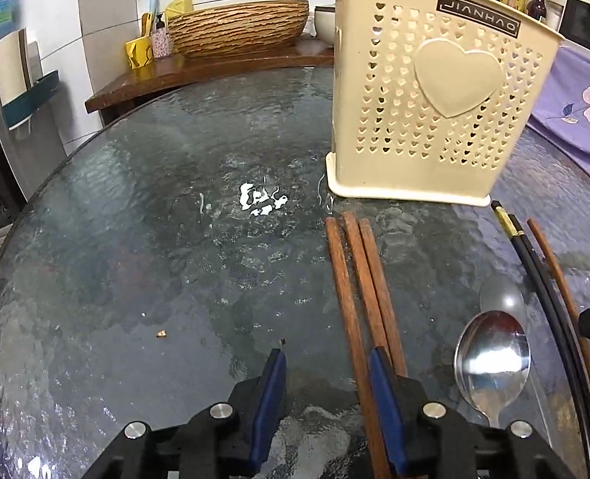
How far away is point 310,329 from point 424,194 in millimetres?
133

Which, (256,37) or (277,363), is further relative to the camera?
(256,37)

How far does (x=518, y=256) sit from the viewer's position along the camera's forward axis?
0.554ft

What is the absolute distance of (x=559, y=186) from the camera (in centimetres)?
24.7

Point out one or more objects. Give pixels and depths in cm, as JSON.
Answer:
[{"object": "raised heart", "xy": [432, 97], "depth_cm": 14.7}]

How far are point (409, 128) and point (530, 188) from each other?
0.185m

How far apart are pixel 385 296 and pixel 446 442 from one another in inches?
3.90

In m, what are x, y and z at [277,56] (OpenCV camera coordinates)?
(-0.052, -0.427, 0.596)

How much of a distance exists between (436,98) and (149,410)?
0.225 metres

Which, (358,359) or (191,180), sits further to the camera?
(191,180)

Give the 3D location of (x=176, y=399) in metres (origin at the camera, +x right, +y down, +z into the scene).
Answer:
(-0.057, 0.071, 0.116)

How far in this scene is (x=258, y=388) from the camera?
8.5 centimetres

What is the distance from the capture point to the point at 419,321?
139 mm

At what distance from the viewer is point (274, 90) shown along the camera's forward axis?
396 mm

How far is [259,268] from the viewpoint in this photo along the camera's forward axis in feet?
0.549

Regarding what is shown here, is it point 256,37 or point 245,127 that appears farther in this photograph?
point 256,37

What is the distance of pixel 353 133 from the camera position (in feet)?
0.568

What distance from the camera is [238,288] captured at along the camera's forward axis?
6.23 inches
